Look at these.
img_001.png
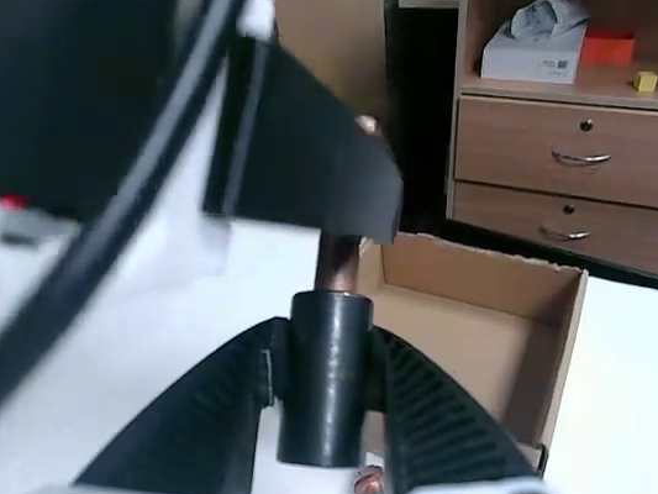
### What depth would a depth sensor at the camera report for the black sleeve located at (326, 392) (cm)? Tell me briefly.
It's roughly 12.5 centimetres from the lens.

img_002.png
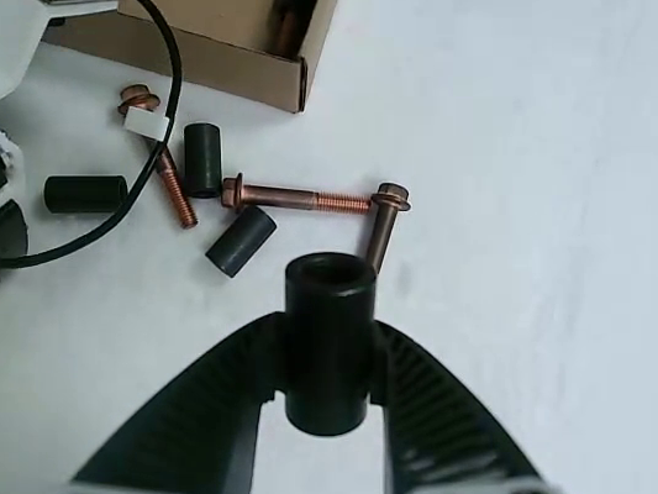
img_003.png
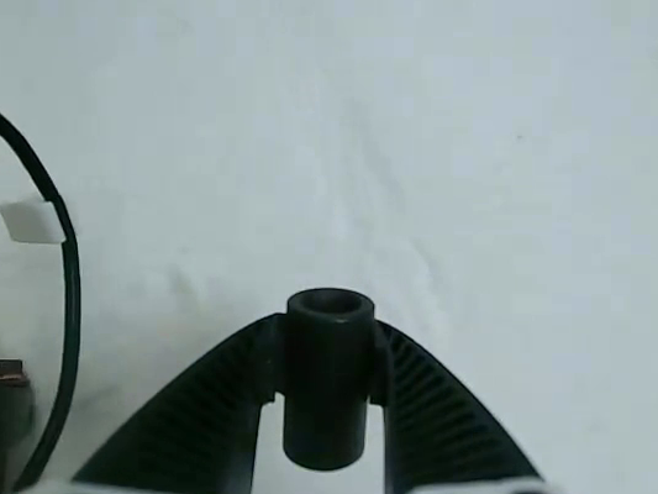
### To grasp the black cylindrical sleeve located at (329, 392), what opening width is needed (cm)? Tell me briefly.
Maybe 1.9 centimetres.

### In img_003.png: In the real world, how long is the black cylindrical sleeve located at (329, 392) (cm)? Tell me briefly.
About 4.1 centimetres.

